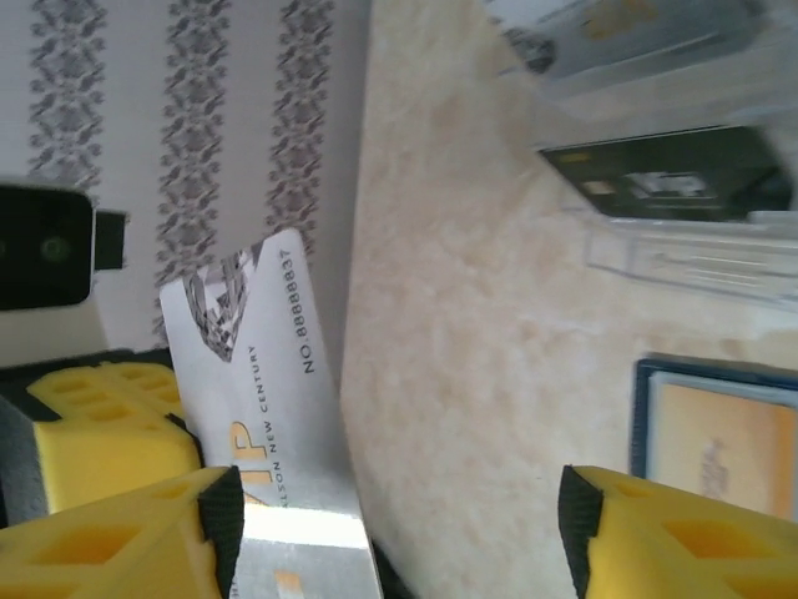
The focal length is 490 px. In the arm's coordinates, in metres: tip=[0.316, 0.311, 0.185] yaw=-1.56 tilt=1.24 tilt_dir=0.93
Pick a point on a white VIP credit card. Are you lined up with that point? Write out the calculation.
White VIP credit card: pixel (258, 396)
Going straight down, the gripper lands at: (402, 490)
Error right in the picture ≈ -0.022 m
Error up in the picture ≈ 0.017 m
Picture right, in the arm's axes = (cos(yaw), sin(yaw)) = (cos(-1.56), sin(-1.56)) = (0.011, -1.000)
Picture up, in the arm's axes = (-sin(yaw), cos(yaw)) = (1.000, 0.011)
Move = error right * picture right + error up * picture up = -0.022 * (0.011, -1.000) + 0.017 * (1.000, 0.011) = (0.017, 0.022) m
New position = tip + move = (0.316, 0.311) + (0.017, 0.022) = (0.333, 0.333) m
Distance to move = sqrt(0.017^2 + 0.022^2) = 0.028 m
Lined up (within 0.02 m)? 0.028 >= 0.02, so no
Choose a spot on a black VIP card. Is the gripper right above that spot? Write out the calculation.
Black VIP card: pixel (713, 175)
Going straight down, the gripper lands at: (402, 490)
Error right in the picture ≈ -0.006 m (measured in the arm's xy plane; from this camera angle, the point appears right of the landing spot)
Error up in the picture ≈ 0.086 m
Picture right, in the arm's axes = (cos(yaw), sin(yaw)) = (cos(-1.56), sin(-1.56)) = (0.011, -1.000)
Picture up, in the arm's axes = (-sin(yaw), cos(yaw)) = (1.000, 0.011)
Move = error right * picture right + error up * picture up = -0.006 * (0.011, -1.000) + 0.086 * (1.000, 0.011) = (0.086, 0.007) m
New position = tip + move = (0.316, 0.311) + (0.086, 0.007) = (0.402, 0.318) m
Distance to move = sqrt(0.086^2 + 0.007^2) = 0.086 m
Lined up (within 0.02 m)? 0.086 >= 0.02, so no
